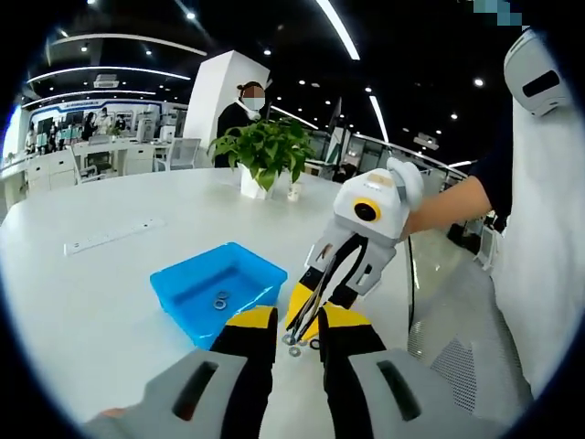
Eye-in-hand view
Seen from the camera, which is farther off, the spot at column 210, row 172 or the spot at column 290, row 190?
spot at column 210, row 172
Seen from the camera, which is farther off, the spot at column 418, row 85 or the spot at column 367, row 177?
spot at column 418, row 85
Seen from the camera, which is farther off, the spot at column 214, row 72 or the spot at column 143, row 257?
spot at column 214, row 72
